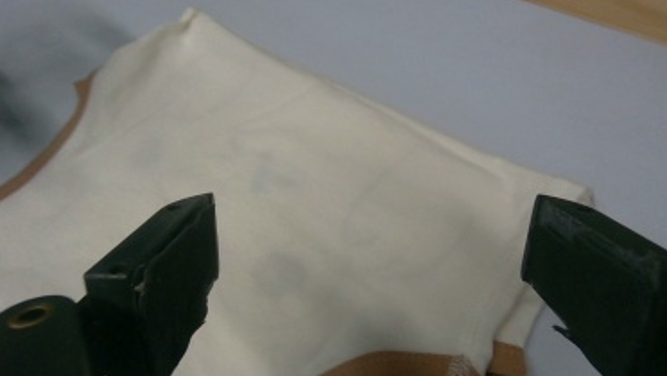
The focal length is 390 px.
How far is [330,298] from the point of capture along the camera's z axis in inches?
6.29

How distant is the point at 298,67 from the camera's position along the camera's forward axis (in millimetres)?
251

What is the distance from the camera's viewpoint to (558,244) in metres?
0.083

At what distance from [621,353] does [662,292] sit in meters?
0.013

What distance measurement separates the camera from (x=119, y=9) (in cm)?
32.6

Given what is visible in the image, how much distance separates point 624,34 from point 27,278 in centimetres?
34.9

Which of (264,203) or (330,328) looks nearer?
(330,328)

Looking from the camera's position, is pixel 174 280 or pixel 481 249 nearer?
pixel 174 280

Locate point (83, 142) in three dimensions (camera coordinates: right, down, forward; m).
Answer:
(-0.151, -0.028, 0.233)

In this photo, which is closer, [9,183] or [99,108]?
[9,183]

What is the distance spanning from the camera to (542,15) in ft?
0.829

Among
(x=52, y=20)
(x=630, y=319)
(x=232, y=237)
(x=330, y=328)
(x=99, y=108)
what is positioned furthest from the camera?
(x=52, y=20)

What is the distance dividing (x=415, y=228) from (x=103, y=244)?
0.491ft

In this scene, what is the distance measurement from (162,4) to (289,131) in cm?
19.8

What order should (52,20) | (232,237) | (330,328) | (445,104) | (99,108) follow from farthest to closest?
(52,20) > (99,108) > (445,104) > (232,237) > (330,328)

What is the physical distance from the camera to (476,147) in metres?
0.196

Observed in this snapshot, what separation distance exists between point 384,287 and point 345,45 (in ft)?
0.550

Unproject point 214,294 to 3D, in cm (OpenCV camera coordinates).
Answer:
(-5.1, 4.6, 16.6)

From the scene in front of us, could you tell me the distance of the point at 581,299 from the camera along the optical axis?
0.247ft

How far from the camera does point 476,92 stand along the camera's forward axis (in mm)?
219

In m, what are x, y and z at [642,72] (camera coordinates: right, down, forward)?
(0.169, -0.063, 0.213)

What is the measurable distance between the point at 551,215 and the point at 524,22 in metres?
0.213

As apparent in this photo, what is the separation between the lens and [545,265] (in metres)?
0.086
